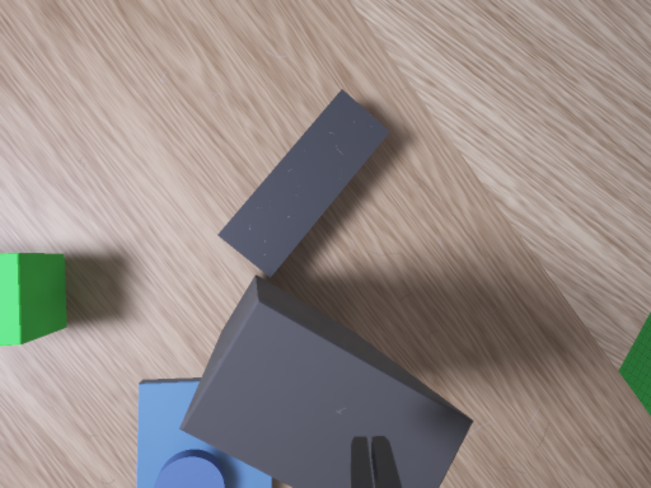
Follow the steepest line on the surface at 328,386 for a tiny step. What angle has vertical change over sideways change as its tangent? 0 deg.
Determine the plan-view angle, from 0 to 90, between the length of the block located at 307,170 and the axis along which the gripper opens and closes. 50 deg.
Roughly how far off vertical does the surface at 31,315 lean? 0 deg.
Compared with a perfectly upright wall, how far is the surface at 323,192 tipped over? 90 deg.
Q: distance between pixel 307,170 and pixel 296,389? 14.4 centimetres.
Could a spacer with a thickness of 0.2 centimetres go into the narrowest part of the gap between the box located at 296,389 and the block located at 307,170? Yes.
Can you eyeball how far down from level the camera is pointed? 81 deg.
